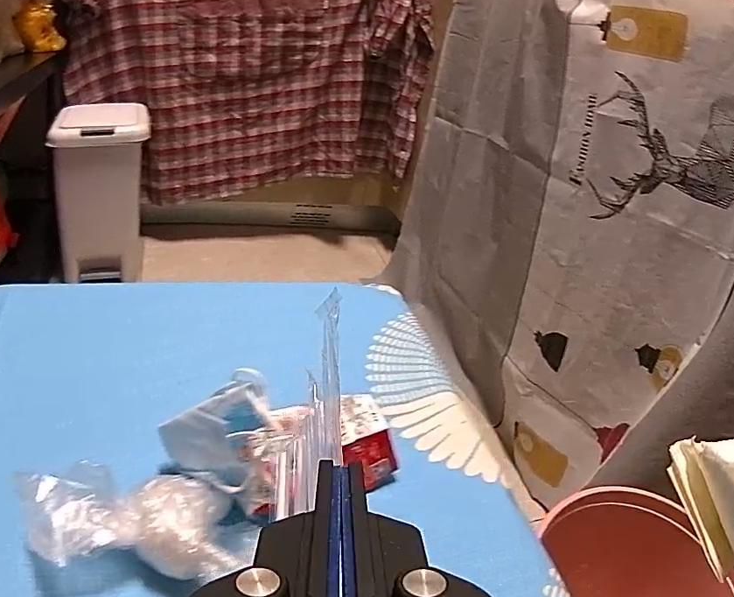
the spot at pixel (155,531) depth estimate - 24.6 cm
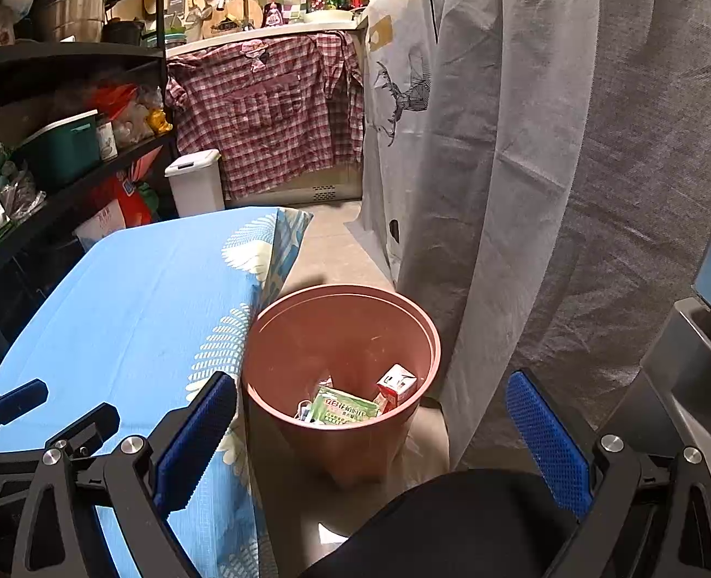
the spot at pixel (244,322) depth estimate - 39.4 cm
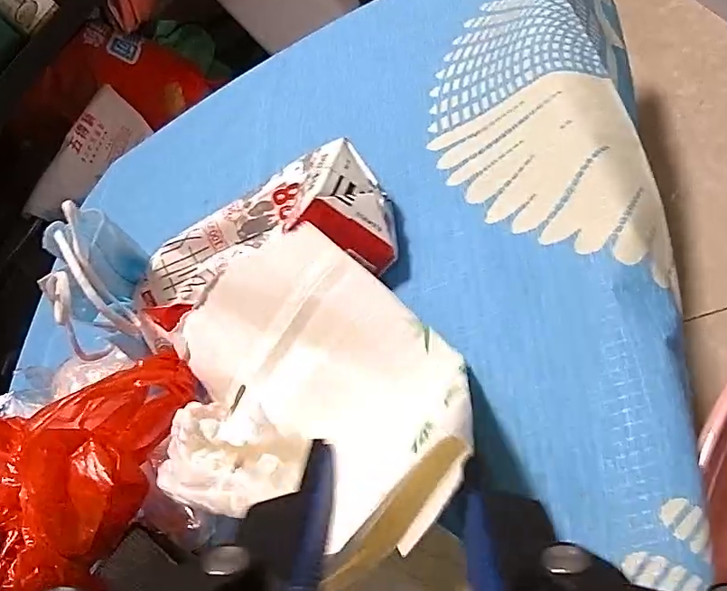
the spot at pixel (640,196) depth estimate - 17.5 cm
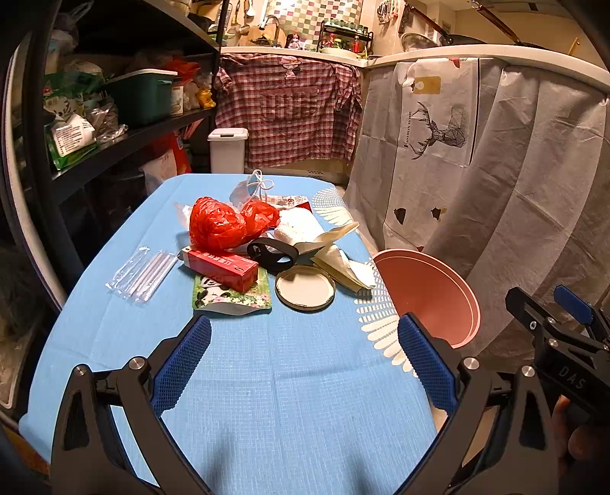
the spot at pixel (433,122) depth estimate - 52.6 cm
